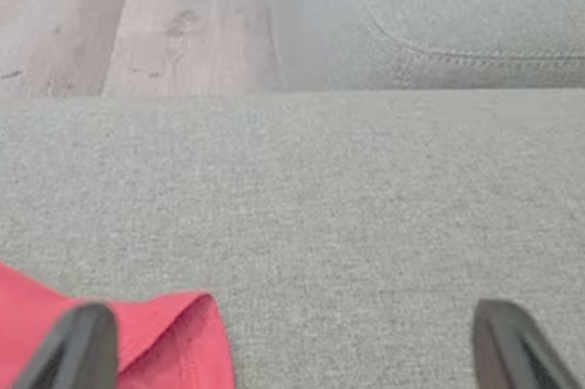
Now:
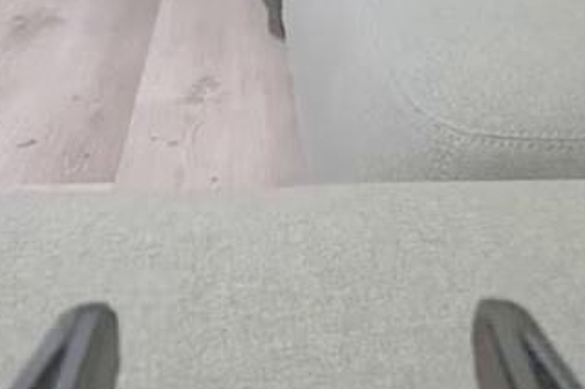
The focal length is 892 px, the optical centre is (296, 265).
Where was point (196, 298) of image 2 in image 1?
[174, 176]
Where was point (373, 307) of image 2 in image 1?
[326, 183]
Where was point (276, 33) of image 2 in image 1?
out of view
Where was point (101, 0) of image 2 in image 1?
out of view
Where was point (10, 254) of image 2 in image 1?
[10, 144]
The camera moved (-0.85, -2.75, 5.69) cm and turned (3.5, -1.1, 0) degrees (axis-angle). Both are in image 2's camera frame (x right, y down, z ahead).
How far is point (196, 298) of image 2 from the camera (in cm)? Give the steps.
Match in image 1: (174, 176)
Lens distortion: small
Without the rotation = (174, 176) rotated by (-3.5, 1.1, 0) degrees = (192, 231)
Disparity in y = 231 − 298 = -67 px
Pixels from centre = 231 − 265 = -34 px
Depth = (focal length × move down − pixels from centre × move ahead) ÷ disparity = (892 × (-2.75) − (-34) × 5.69) ÷ (-67) = (-2453 − (-193.46)) ÷ (-67) = -2259.54 ÷ (-67) = 33.7 cm
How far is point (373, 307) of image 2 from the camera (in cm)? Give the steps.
Match in image 1: (326, 183)
Lens distortion: small
Without the rotation = (326, 183) rotated by (-3.5, 1.1, 0) degrees = (343, 238)
Disparity in y = 238 − 307 = -69 px
Pixels from centre = 238 − 265 = -27 px
Depth = (focal length × move down − pixels from centre × move ahead) ÷ disparity = (892 × (-2.75) − (-27) × 5.69) ÷ (-69) = (-2453 − (-153.63)) ÷ (-69) = -2299.37 ÷ (-69) = 33.3 cm
